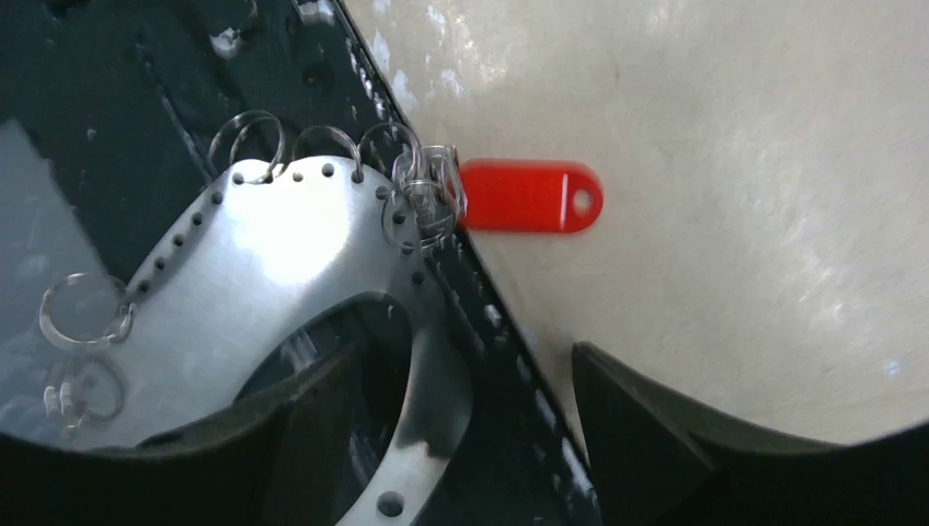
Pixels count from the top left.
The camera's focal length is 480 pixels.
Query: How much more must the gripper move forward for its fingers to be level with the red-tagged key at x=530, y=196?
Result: 4.2 centimeters
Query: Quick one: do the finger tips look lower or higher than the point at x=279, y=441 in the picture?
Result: higher
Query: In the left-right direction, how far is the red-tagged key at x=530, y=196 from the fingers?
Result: 2.1 centimeters to the right
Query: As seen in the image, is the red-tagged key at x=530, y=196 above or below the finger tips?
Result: above
